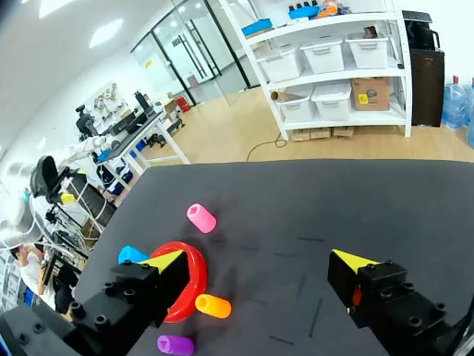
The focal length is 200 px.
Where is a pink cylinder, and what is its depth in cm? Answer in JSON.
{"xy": [197, 214], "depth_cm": 35.4}
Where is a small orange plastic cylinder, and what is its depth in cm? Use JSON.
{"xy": [209, 304], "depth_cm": 22.2}
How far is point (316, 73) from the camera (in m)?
1.169
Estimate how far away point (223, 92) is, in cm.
366.1
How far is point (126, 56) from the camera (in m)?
3.132
